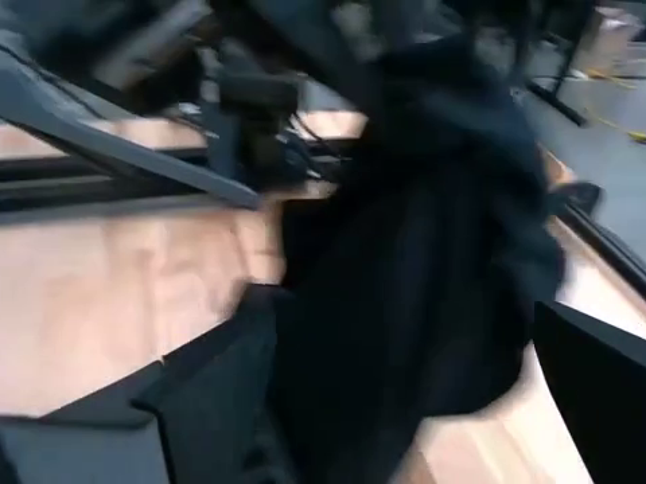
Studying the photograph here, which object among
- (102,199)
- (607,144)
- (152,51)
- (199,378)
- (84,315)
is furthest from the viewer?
(607,144)

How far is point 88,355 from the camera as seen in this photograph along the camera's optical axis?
14.59 inches

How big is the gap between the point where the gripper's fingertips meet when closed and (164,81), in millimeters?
137

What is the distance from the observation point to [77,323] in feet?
1.287

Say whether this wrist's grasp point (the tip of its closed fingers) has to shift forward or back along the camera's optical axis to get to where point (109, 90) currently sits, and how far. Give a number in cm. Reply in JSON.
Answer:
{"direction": "forward", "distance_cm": 6.1}

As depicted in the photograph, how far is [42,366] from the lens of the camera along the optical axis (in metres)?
0.362

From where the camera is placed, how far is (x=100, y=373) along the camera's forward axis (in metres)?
0.359

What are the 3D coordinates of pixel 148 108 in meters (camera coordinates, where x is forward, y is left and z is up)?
(0.183, 0.069, 0.054)

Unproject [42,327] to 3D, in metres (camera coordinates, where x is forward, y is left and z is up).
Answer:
(0.387, 0.231, -0.071)

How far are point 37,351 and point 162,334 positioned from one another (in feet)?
0.300

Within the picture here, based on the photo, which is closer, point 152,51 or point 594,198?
point 152,51

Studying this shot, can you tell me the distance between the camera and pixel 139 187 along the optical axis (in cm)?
50.7

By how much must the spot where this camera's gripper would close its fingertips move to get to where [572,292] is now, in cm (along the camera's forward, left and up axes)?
(35.1, -25.6, -3.8)

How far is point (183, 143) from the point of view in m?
0.608

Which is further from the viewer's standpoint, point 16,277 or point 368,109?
point 16,277

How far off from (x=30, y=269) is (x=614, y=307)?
1.937 feet

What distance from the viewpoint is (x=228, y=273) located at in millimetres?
445

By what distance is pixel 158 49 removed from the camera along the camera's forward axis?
166 millimetres

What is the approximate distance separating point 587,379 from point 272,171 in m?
0.492

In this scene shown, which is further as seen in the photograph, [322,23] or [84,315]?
[84,315]

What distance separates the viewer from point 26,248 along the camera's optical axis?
45.1 cm

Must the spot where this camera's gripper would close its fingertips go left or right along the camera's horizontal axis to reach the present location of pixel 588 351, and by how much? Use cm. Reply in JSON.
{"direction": "right", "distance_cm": 2.8}

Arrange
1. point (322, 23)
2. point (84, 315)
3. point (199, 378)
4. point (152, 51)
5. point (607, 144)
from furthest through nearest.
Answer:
point (607, 144)
point (84, 315)
point (152, 51)
point (322, 23)
point (199, 378)

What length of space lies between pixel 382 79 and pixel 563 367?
0.300 ft

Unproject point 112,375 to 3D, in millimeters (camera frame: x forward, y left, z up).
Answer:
(359, 163, -105)

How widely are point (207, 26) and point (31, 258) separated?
372mm

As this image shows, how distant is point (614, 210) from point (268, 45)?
2.469m
